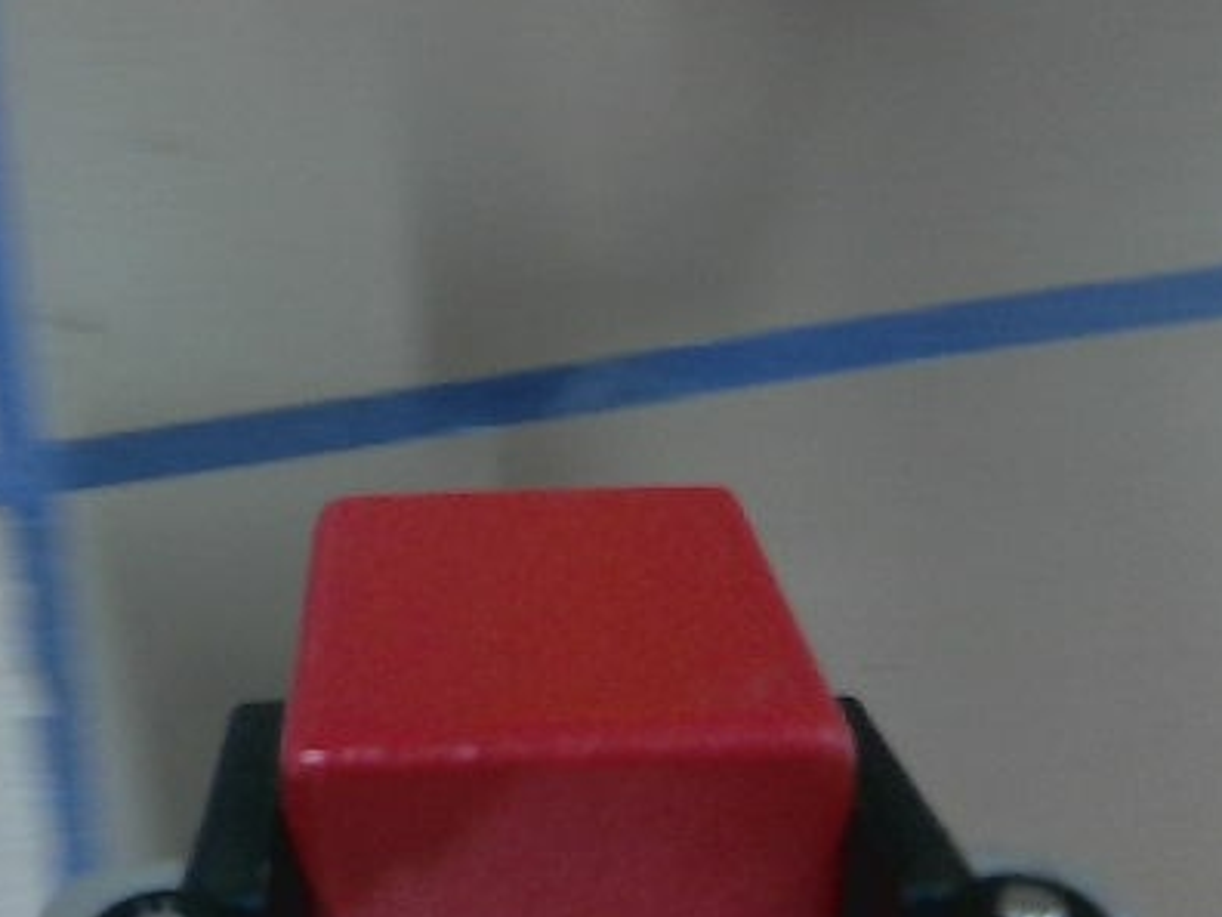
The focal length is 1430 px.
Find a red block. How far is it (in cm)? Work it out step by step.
Location: (569, 754)
Edge pixels: (285, 744), (850, 744)
Size in pixels = 850 - 285 = 565 px
Real size ≈ 5.1 cm
Distance = focal length · real size / size in pixels = 1430 · 5.1 / 565 = 12.9 cm
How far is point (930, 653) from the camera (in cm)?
27.2
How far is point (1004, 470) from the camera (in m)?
0.27
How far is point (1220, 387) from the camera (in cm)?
26.8
